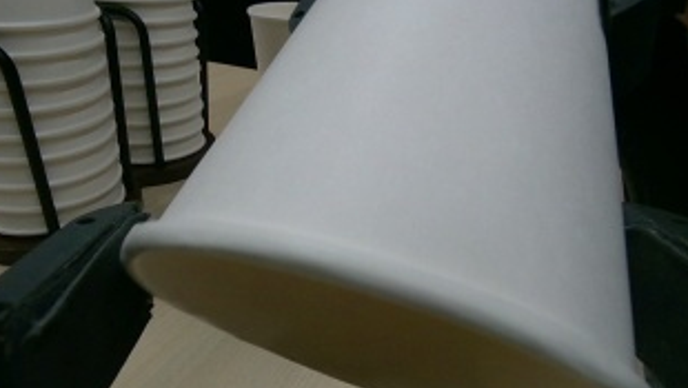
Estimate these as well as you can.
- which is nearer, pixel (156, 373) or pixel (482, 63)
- The nearer one is pixel (482, 63).
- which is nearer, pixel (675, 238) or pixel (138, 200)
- The nearer one is pixel (675, 238).
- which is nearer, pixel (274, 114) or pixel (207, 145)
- The nearer one is pixel (274, 114).
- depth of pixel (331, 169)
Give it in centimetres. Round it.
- Somewhere near 6 cm.
